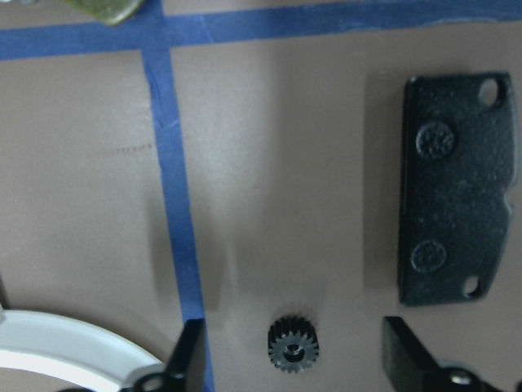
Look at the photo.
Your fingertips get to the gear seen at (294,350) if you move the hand 0.1 cm right, 0.8 cm down and 0.1 cm forward.
